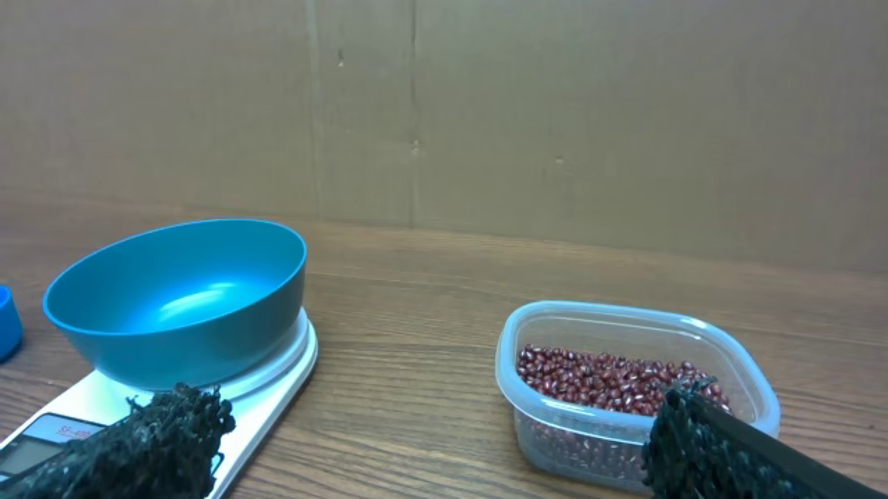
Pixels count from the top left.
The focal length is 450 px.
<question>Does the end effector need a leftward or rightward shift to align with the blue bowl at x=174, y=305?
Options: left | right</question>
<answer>left</answer>
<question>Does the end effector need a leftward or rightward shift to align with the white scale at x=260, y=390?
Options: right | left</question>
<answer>left</answer>
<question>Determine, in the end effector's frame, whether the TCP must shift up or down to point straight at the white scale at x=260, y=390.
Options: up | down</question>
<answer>down</answer>
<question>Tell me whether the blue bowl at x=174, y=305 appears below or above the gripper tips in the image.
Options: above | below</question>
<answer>above</answer>
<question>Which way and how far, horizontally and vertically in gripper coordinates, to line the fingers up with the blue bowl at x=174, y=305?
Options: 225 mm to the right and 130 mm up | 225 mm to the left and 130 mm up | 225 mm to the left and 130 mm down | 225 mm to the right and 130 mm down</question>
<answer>225 mm to the left and 130 mm down</answer>
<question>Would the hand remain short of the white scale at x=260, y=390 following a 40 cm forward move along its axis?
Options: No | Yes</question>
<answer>No</answer>
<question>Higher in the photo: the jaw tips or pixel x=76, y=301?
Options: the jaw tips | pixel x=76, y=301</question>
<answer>pixel x=76, y=301</answer>
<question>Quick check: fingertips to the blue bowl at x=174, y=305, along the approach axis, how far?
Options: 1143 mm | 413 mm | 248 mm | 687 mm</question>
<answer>248 mm</answer>
